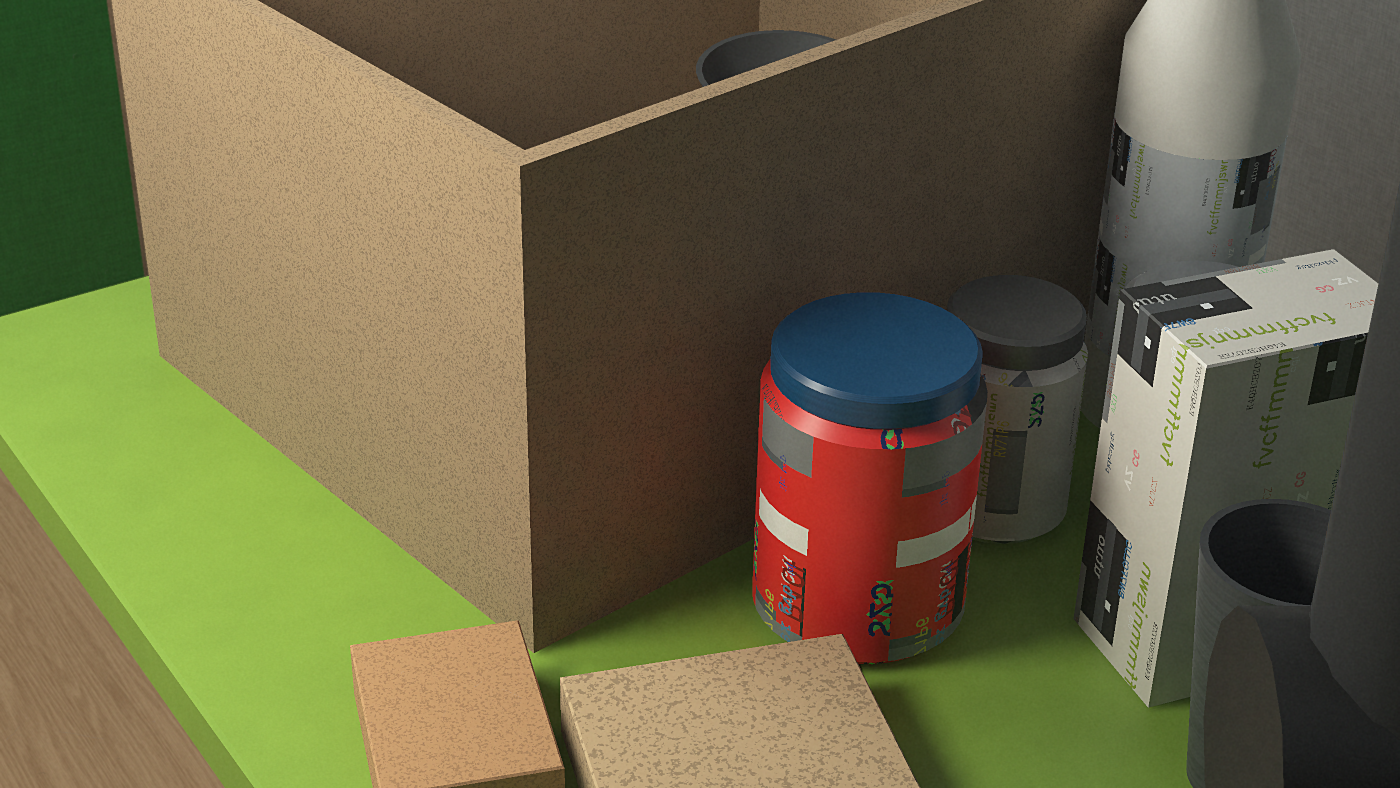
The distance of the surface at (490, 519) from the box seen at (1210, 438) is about 28.3 centimetres.
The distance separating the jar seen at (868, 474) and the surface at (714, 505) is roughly 11.6 centimetres.
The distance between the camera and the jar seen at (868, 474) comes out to 82.0 centimetres.
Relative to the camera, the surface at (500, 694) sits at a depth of 81.8 centimetres.
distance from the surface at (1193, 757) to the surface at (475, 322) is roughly 31.6 centimetres
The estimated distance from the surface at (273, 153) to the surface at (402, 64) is 19.4 centimetres.
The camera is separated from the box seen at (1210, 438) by 79.2 centimetres.
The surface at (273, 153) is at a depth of 90.0 centimetres.
